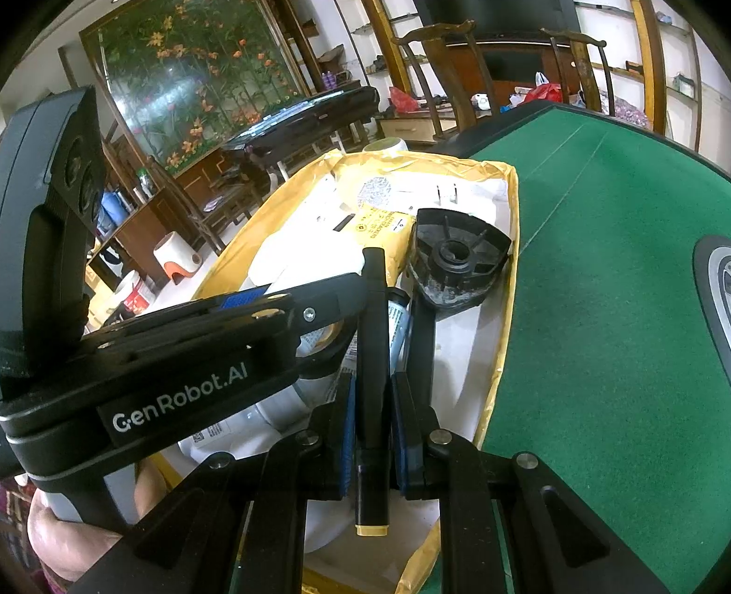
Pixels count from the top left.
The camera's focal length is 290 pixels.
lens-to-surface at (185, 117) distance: 176 centimetres
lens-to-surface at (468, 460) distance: 6 centimetres
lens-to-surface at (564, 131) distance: 28 centimetres
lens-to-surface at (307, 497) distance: 6 centimetres
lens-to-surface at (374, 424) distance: 10 centimetres
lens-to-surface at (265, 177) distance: 176 centimetres
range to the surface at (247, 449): 12 centimetres
